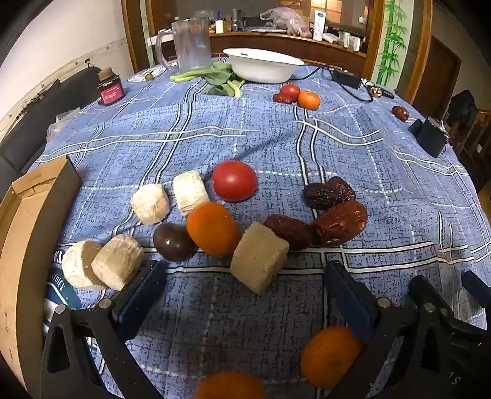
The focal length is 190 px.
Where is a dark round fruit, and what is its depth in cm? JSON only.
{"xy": [172, 242], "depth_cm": 10.3}
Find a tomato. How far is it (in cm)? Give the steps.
Position in the image: (235, 181)
Edge pixels: (213, 184), (257, 177)
Apparent size = sqrt((257 - 213)^2 + (184 - 177)^2) = 45 px
Actual size ≈ 3.2 cm
Distance from the camera = focal length * actual size / apparent size = 190 * 3.2 / 45 = 13.5 cm
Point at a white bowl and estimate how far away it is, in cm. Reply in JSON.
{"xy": [264, 66], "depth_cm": 24.5}
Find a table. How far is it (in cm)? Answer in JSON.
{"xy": [353, 147], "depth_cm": 18.3}
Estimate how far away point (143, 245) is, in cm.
11.8
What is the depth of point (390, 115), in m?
0.263
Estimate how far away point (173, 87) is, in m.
0.302
